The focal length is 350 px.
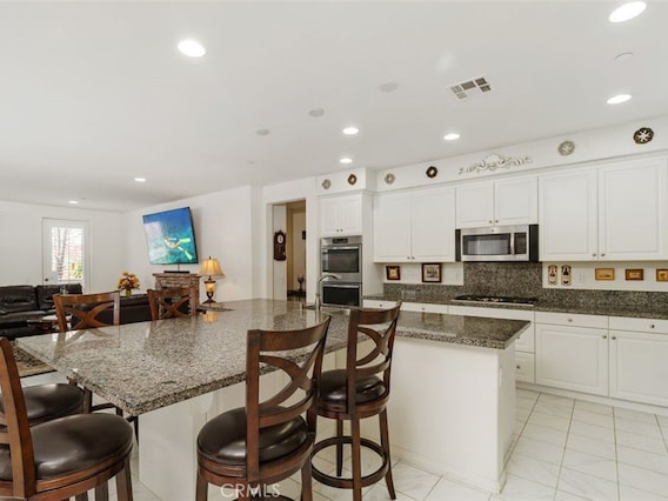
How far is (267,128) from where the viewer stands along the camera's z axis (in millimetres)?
3258

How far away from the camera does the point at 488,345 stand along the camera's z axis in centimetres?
184

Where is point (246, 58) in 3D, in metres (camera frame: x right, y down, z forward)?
(-0.53, -1.15, 2.11)

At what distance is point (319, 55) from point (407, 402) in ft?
7.29

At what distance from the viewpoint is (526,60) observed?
216 cm

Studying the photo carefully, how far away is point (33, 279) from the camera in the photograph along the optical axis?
7.15 m

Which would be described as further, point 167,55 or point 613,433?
point 613,433

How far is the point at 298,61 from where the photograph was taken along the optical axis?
7.06ft

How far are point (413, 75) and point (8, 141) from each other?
397 cm

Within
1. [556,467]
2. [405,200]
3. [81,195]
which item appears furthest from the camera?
[81,195]

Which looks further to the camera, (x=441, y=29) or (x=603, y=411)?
(x=603, y=411)

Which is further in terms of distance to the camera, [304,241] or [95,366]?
[304,241]

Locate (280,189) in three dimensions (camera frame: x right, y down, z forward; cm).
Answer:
(-84, -95, 550)

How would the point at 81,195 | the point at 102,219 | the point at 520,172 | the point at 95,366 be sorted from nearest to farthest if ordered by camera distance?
the point at 95,366
the point at 520,172
the point at 81,195
the point at 102,219

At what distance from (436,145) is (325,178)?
1.73 metres

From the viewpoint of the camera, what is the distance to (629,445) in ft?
8.33

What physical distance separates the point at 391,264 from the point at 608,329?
2498mm

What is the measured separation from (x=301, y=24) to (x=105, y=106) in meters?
1.88

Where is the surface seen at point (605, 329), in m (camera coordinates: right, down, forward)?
(2.42, 0.71, 3.18)

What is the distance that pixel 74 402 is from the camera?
166cm

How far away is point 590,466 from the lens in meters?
2.27

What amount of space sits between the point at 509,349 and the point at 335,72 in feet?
6.90

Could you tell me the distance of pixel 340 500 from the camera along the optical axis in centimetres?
194
